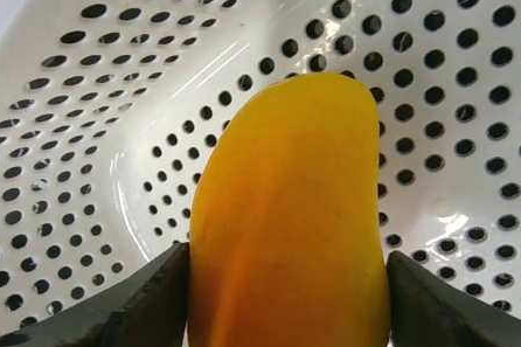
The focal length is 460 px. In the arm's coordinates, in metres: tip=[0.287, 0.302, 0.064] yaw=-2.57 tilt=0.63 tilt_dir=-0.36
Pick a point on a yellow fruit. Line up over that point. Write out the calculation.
Yellow fruit: at (289, 289)
Spot straight below the gripper: (286, 259)
Gap right in the picture ≈ 0.013 m
Gap up in the picture ≈ 0.009 m (as if seen from straight overhead; perspective puts the point's pixel below the landing spot)
Picture right, in the arm's axes = (cos(yaw), sin(yaw)) = (cos(-2.57), sin(-2.57)) = (-0.841, -0.541)
Picture up, in the arm's axes = (-sin(yaw), cos(yaw)) = (0.541, -0.841)
Move = gap right · picture right + gap up · picture up = 0.013 · (-0.841, -0.541) + 0.009 · (0.541, -0.841) = (-0.006, -0.015) m
Goal = tip + move = (0.287, 0.302) + (-0.006, -0.015) = (0.281, 0.287) m
Distance to move = √((-0.006)² + (-0.015)²) = 0.016 m
Lined up before moving (within 0.02 m)? 0.016 < 0.02, so yes
